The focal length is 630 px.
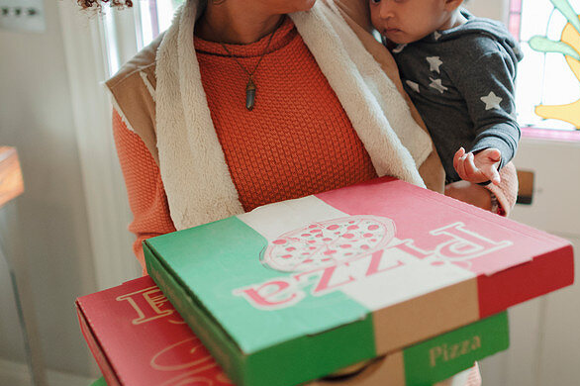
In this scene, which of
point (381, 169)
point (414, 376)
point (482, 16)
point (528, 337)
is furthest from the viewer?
point (528, 337)

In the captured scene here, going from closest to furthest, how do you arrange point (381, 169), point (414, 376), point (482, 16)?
point (414, 376) < point (381, 169) < point (482, 16)

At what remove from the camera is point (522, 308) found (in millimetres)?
1507

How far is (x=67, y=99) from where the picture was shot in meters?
1.62

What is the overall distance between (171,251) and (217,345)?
166 mm

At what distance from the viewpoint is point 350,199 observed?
0.84m

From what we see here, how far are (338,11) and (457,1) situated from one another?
20 cm

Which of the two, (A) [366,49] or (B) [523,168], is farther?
(B) [523,168]

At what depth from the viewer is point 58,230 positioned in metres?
1.79

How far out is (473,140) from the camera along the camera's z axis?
1.01 m

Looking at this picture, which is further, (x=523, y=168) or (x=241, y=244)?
(x=523, y=168)

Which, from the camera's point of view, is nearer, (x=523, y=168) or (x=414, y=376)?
(x=414, y=376)

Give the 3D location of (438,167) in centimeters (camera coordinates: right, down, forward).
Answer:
(24, -4, 103)

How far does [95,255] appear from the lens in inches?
70.4

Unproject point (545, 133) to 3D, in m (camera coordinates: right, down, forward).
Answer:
(0.56, -0.13, 1.36)

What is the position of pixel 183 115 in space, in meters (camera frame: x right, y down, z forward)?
(-0.16, -0.12, 0.97)

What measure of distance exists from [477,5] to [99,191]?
3.46 ft

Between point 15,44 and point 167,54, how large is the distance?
0.80m

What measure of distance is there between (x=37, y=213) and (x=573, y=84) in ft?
4.65

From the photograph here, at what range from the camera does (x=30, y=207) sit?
1.80m

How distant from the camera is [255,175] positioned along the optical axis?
96 centimetres

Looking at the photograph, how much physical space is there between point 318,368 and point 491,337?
7.9 inches

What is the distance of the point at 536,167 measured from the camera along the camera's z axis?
137 cm
